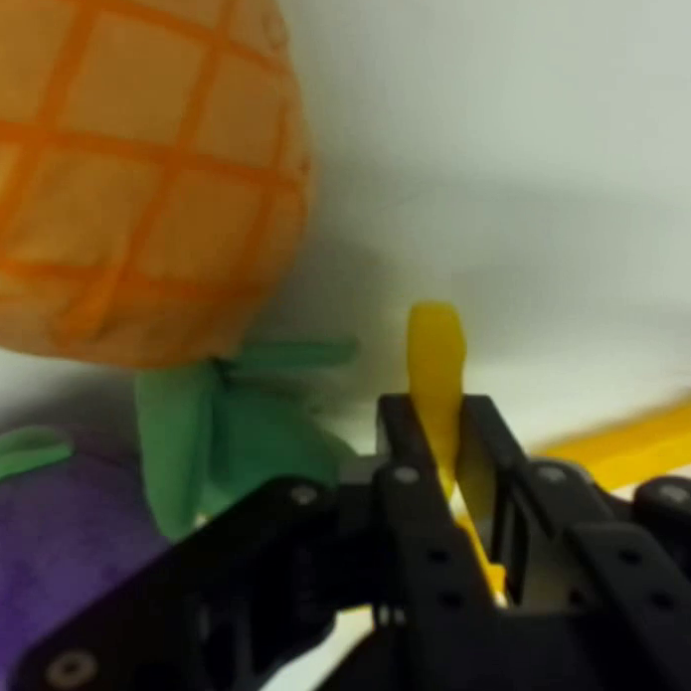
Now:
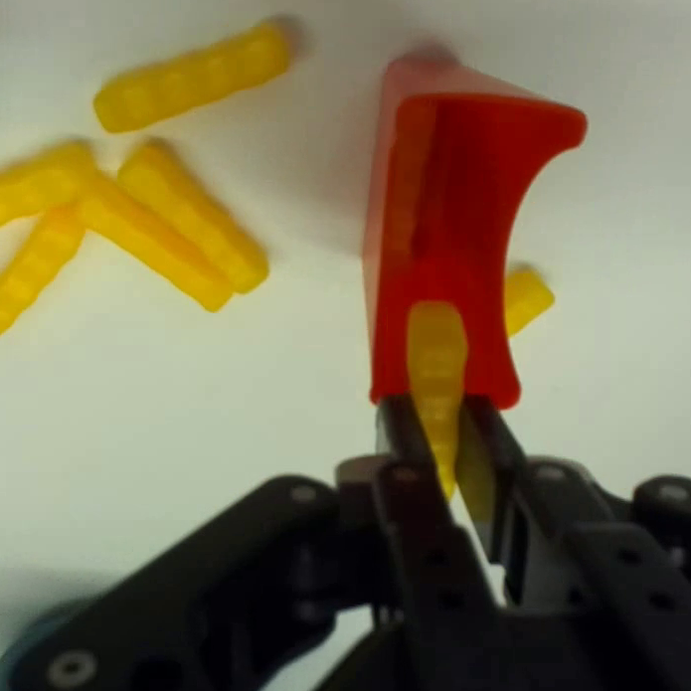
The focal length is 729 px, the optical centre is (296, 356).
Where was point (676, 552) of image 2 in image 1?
on the gripper
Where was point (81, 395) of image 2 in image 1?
out of view
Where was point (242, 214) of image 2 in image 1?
hidden
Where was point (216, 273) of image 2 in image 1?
hidden
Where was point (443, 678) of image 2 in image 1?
on the gripper
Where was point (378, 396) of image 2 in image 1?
moved
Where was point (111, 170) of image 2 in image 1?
hidden
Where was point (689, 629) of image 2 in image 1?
on the gripper
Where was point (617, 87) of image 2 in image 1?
out of view
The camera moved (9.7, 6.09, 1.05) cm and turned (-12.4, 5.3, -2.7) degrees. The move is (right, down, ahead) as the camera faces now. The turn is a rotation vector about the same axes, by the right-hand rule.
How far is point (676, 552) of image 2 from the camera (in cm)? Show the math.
Same point in image 1: it moves with the camera, so can't triangulate
Depth ≈ 11.5 cm
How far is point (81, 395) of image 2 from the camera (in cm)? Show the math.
Same point in image 1: out of view, so can't triangulate
Depth ≈ 25.6 cm
